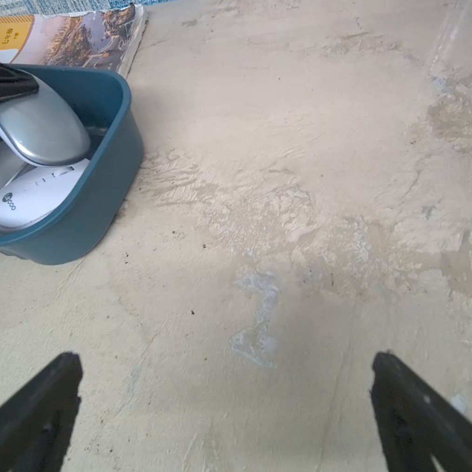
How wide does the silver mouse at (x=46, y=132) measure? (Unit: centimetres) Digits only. 6
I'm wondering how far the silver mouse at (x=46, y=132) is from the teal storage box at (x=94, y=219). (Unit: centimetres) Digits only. 7
